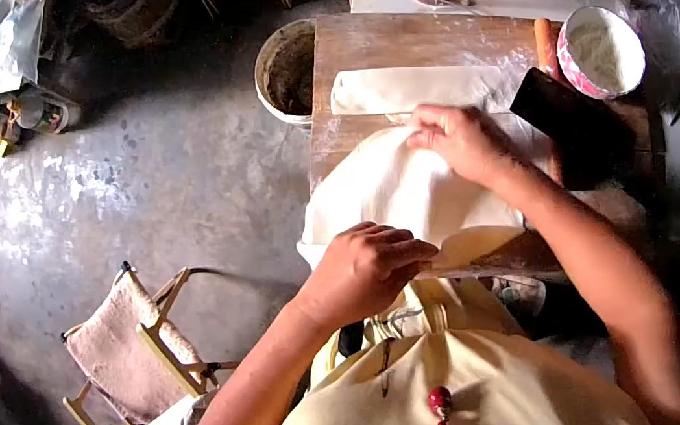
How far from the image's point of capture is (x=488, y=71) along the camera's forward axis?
0.494 metres

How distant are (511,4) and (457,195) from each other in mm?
319

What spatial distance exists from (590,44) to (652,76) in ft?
0.450

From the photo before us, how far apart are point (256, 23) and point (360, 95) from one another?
3.865ft

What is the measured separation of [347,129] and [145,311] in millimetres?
941

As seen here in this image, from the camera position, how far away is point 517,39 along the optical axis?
19.79 inches

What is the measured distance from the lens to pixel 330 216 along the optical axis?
20.32 inches

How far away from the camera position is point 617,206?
0.465m

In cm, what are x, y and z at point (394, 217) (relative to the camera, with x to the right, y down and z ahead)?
(6.9, 0.6, 49.8)

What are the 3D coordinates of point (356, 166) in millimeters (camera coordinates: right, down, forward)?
(21, -57, 494)

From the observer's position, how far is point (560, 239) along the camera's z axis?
1.145ft

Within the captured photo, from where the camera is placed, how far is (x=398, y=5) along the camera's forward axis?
21.45 inches

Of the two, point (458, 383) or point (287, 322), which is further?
point (287, 322)

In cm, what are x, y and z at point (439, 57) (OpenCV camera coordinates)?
(13.8, -21.7, 51.7)

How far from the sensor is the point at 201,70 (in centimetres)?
155.0

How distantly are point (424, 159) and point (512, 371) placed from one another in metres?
0.279

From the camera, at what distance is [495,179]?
0.384 m

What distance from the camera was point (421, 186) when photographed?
18.93 inches

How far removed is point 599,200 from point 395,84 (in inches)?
13.12
